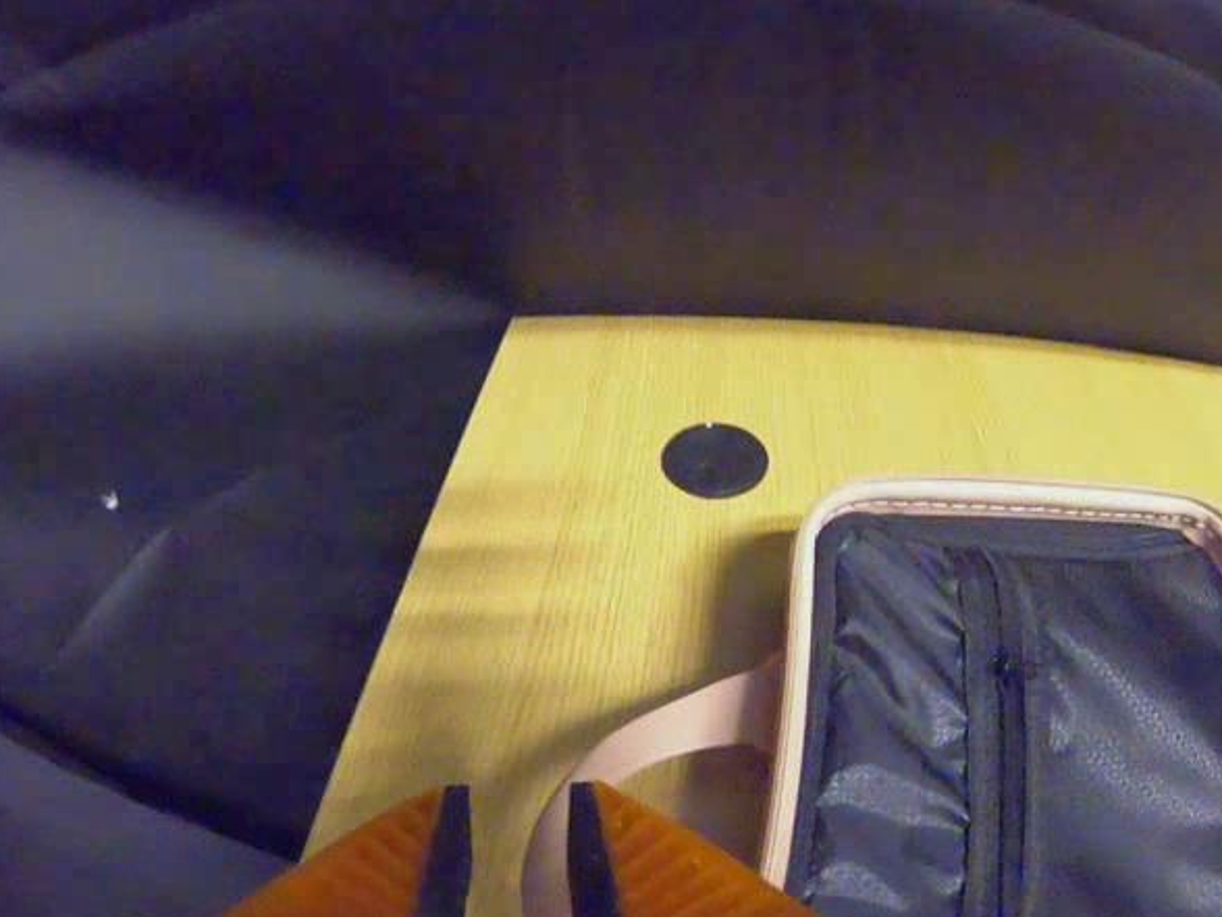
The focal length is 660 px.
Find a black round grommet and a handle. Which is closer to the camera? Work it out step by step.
Black round grommet: pixel (711, 460), depth ≈ 34.7 cm
Handle: pixel (624, 749), depth ≈ 21.6 cm
Comparison: 21.6 < 34.7
Closer to the camera: handle
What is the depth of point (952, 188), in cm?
24.5
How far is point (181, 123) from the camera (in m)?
0.25
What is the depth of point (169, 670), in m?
0.42
